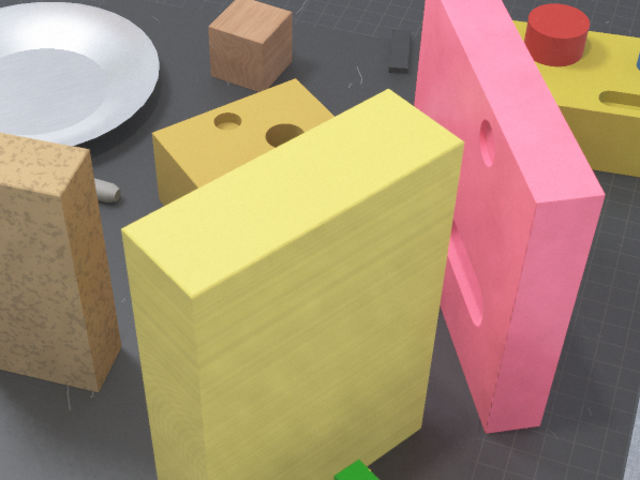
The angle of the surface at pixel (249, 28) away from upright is 90°.
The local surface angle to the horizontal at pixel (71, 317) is 90°.
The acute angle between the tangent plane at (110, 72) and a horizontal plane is 20°.
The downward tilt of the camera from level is 45°.
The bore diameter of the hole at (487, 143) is 2.7 centimeters.
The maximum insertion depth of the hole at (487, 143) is 0.4 centimeters.
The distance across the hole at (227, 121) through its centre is 2.0 centimeters.
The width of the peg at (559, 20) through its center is 4.7 centimeters.
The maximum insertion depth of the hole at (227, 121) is 0.9 centimeters.
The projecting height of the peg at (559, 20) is 2.6 centimeters.
